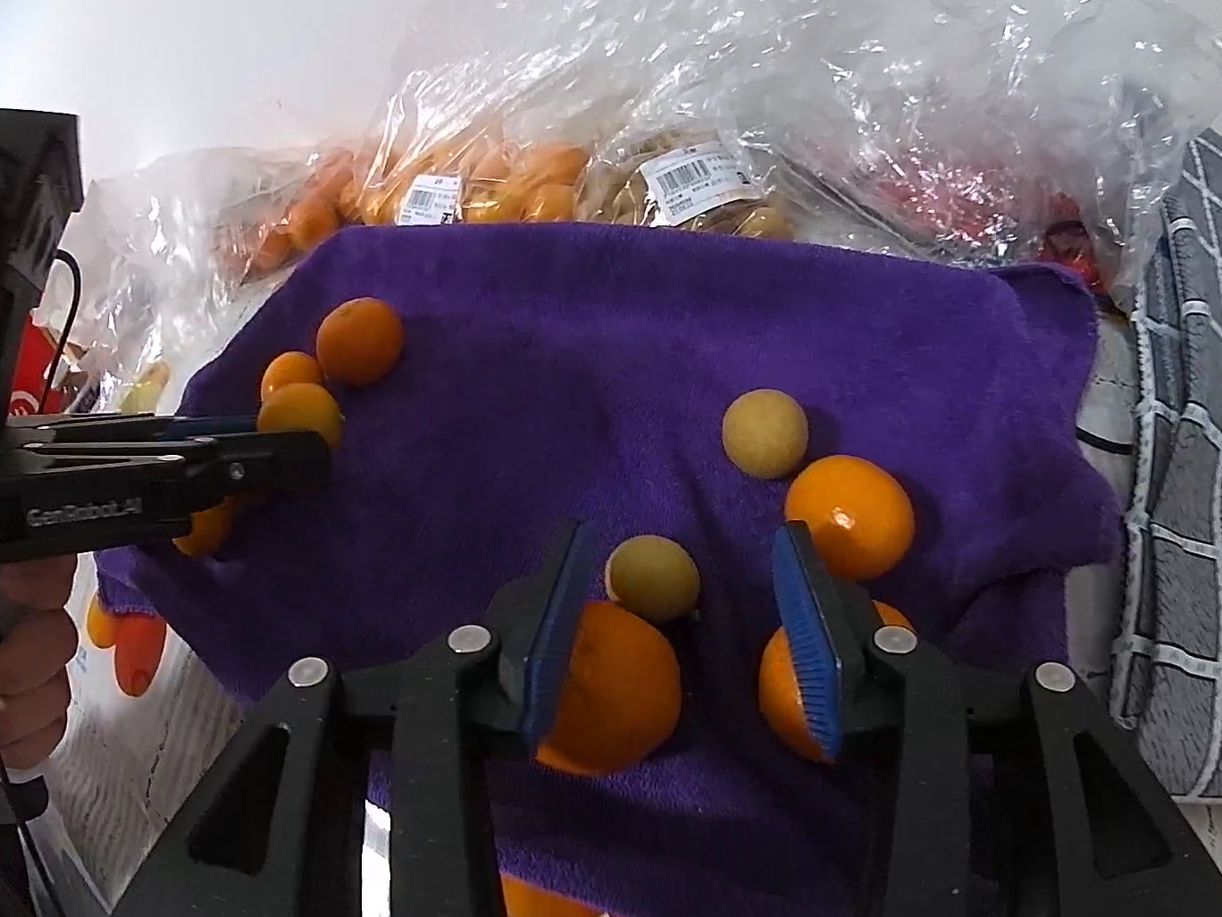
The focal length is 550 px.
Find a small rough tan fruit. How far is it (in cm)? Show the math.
Location: (762, 429)
Edges: (765, 389), (765, 479)
Size in pixels = 479 - 389 = 90 px
Real size ~ 2.7 cm
Distance from the camera = focal length * real size / size in pixels = 550 * 2.7 / 90 = 16.5 cm
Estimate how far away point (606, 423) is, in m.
0.187
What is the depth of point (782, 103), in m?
0.229
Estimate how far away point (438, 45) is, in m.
0.275
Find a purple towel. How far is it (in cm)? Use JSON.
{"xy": [569, 373], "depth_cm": 20.7}
